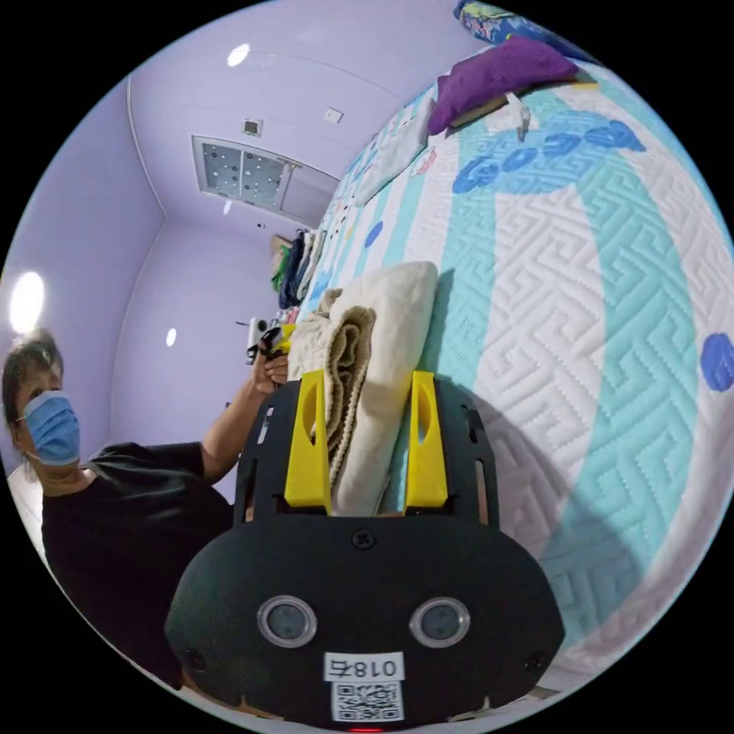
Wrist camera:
Could you work out the distance between the point at column 443, row 220 and the point at column 270, row 291?
A) 9 ft
B) 6 ft
C) 20 ft
D) 13 ft
A
Calculate the distance from the point at column 497, row 535 to the point at column 217, row 293.
A) 15 ft
B) 5 ft
C) 10 ft
D) 7 ft
C
does the point at column 238, row 363 exceed 3 ft in distance from the camera
A) Yes
B) No
A
How far does the point at column 270, row 291 lie from the point of view of this shot?
A) 8 ft
B) 12 ft
A
